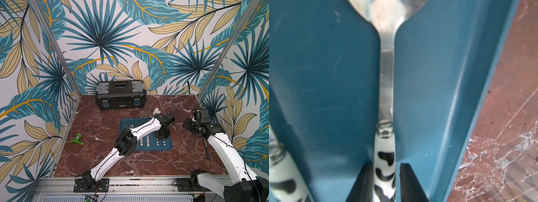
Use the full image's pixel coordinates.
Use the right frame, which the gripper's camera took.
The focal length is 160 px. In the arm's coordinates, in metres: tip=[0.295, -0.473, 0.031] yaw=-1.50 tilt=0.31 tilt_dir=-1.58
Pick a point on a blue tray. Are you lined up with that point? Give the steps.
Blue tray: at (319, 63)
Where the gripper would land: (385, 170)
Offset right in the image: about -0.025 m
Offset up in the image: about 0.067 m
Image right, in the arm's axes = (cos(yaw), sin(yaw)) = (cos(-1.50), sin(-1.50)) = (0.071, -0.997)
Image up, in the arm's axes = (-sin(yaw), cos(yaw)) = (0.997, 0.071)
Move = offset right * image right + offset up * image up = -0.025 * (0.071, -0.997) + 0.067 * (0.997, 0.071) = (0.065, 0.030) m
Goal = tip + move = (0.295, -0.473) + (0.065, 0.030) = (0.360, -0.443) m
Distance to move = sqrt(0.065^2 + 0.030^2) = 0.072 m
Lined up (within 0.02 m)? 0.072 >= 0.02, so no
